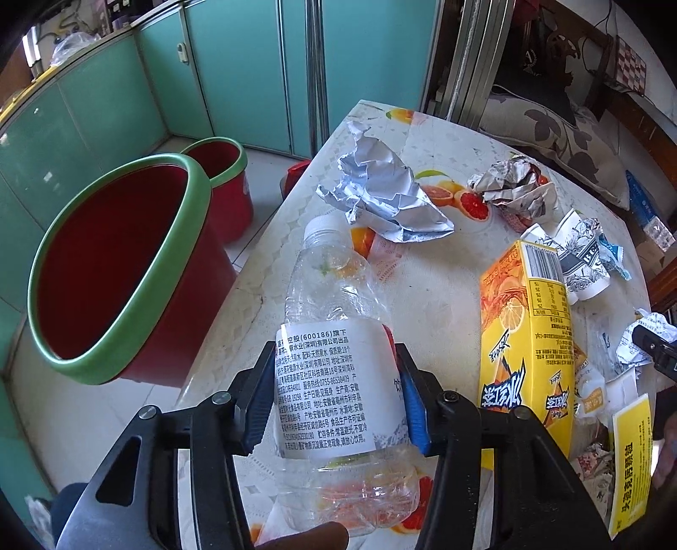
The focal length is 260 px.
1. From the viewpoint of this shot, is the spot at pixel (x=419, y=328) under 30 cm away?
Yep.
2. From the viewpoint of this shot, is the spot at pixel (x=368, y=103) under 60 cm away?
Yep.
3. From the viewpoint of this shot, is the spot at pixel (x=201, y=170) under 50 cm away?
Yep.
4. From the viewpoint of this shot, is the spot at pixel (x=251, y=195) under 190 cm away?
Yep.
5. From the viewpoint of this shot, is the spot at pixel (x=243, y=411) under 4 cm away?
Nope.
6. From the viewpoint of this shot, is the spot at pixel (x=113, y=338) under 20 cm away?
Yep.
